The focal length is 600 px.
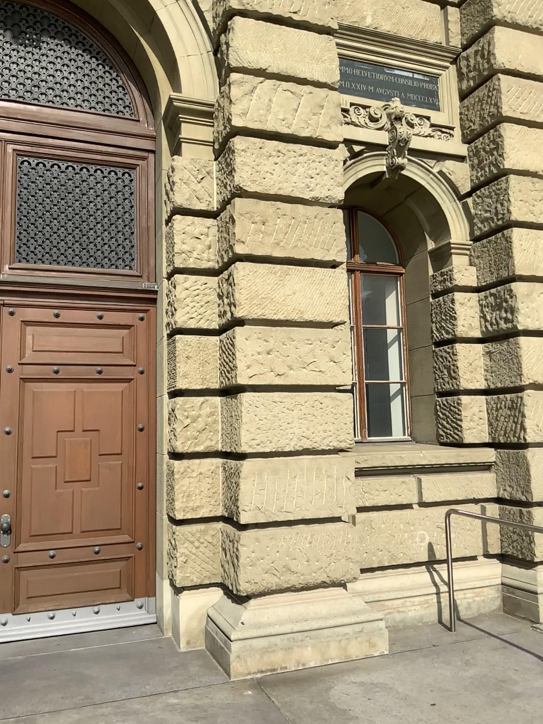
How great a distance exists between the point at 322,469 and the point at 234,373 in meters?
1.00

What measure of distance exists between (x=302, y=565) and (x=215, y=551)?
702 millimetres

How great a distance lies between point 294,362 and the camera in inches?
183

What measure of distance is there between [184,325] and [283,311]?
0.84 m

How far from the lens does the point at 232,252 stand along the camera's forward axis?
15.4 feet

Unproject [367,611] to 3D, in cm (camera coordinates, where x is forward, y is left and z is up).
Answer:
(453, -73, -193)

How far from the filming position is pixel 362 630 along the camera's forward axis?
14.6 ft

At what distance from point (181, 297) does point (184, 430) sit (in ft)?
3.57

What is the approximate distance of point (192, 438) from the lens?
15.9ft

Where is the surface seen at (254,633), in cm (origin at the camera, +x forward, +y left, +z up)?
(412, 11, -191)

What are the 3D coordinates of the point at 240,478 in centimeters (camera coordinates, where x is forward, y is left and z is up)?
(450, 22, -92)

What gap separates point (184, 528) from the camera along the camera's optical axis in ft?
15.4

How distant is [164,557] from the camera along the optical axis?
476cm

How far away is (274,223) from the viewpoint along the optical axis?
4797 mm

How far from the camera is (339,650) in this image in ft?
14.3

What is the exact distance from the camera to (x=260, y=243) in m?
4.75
